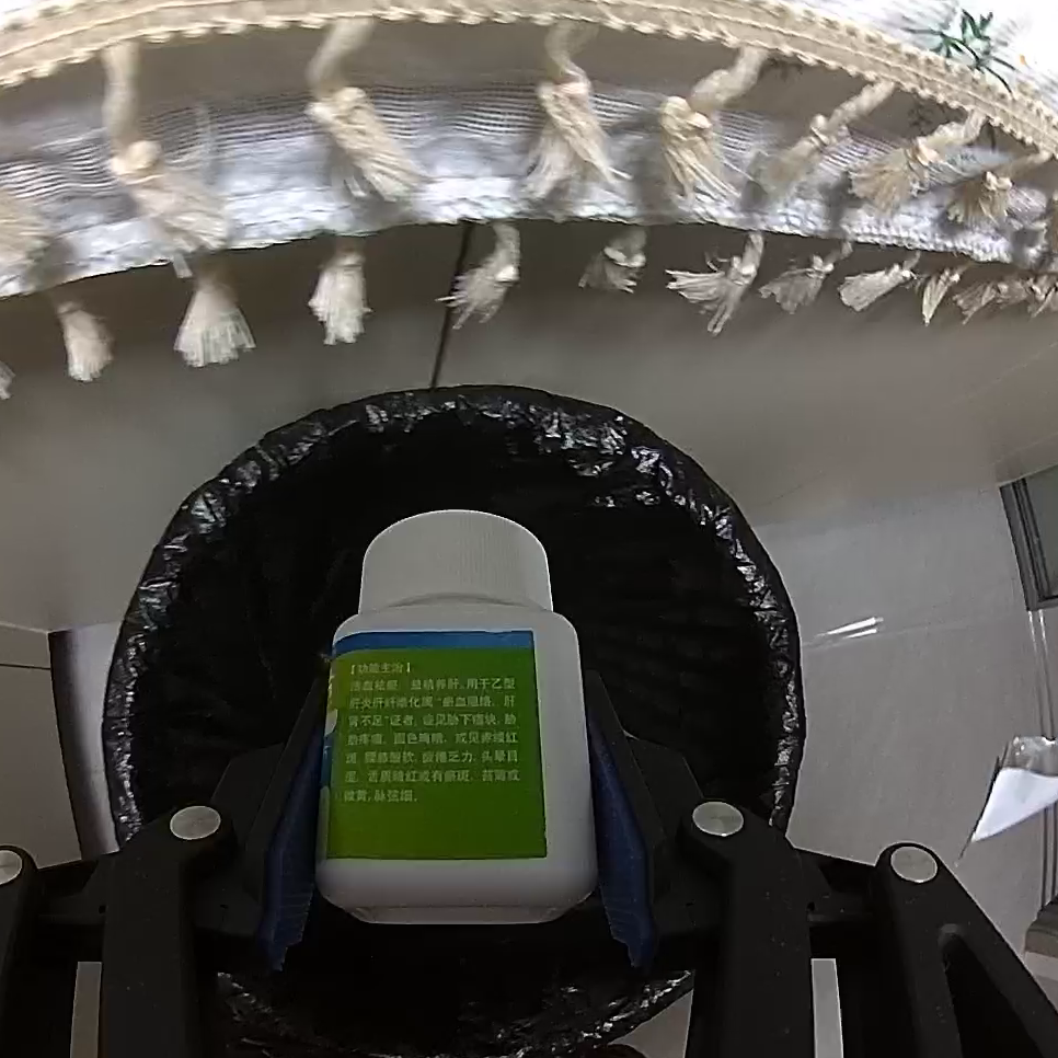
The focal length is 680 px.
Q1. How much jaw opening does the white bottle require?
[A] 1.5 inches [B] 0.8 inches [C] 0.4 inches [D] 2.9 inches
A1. A

